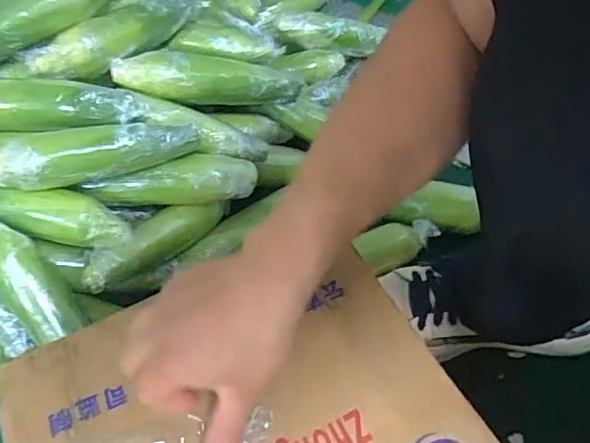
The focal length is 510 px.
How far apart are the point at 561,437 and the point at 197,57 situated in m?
0.58

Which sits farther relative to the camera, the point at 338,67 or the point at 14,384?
the point at 338,67

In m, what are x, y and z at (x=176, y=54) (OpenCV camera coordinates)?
(-0.144, -0.201, 0.602)

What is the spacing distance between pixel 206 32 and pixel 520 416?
58.9 cm

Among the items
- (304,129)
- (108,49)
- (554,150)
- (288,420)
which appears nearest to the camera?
(288,420)

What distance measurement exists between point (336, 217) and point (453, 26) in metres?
0.14

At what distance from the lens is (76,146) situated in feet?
1.71

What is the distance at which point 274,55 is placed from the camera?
27.49 inches

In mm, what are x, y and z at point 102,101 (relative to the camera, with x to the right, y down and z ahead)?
(-208, -130, 534)

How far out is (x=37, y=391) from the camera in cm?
36.3

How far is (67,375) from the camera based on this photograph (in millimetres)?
366

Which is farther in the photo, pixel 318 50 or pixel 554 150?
pixel 318 50

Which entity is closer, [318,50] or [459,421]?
[459,421]

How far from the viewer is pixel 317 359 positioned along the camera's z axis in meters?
0.38

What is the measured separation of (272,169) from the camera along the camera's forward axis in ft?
2.19

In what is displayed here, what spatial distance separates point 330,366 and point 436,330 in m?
0.21

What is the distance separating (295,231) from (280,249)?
14 mm

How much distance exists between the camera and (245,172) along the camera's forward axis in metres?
0.60

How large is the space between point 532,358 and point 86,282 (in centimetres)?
48.5

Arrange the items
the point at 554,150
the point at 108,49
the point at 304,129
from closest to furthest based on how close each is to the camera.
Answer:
the point at 554,150, the point at 108,49, the point at 304,129

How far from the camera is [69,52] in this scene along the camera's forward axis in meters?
0.55

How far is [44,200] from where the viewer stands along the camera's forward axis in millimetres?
522

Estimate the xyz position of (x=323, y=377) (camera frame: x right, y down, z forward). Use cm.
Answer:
(2.0, 11.1, 37.0)
